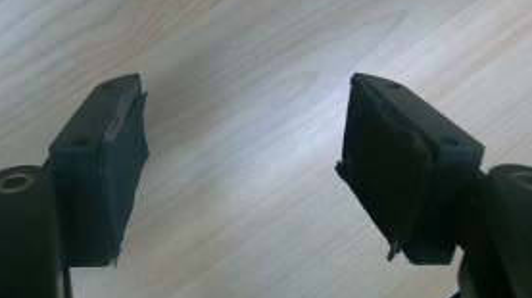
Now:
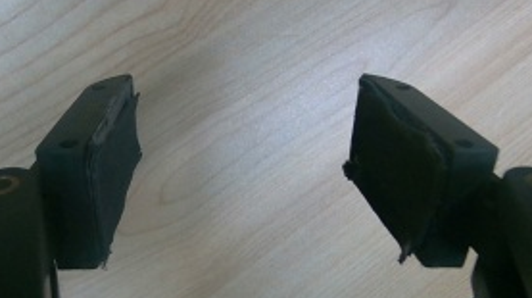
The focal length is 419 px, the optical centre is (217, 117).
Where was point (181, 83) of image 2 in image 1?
hidden
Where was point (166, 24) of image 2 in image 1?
[113, 34]
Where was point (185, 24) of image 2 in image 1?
[132, 34]
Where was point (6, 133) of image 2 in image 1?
out of view
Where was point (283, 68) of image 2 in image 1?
[230, 78]
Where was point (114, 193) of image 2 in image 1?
on the gripper
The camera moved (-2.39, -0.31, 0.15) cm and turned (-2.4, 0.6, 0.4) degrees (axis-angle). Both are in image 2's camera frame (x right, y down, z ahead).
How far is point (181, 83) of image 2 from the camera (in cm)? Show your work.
Match in image 1: hidden, so can't triangulate
Depth by eye ≈ 16.8 cm
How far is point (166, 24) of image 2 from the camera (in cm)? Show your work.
Match in image 1: (113, 34)
Lens distortion: small
With the camera's turn undone = (113, 34) rotated by (2.4, -0.6, -0.4) degrees = (107, 16)
Parallax in x = 107 − 166 = -59 px
Pixels from centre = 107 − 217 = -110 px
Depth = (focal length × move right − pixels from centre × move ahead) ÷ parallax = (419 × (-2.39) − (-110) × 0.15) ÷ (-59) = (-1001.41 − (-16.5)) ÷ (-59) = -984.91 ÷ (-59) = 16.7 cm
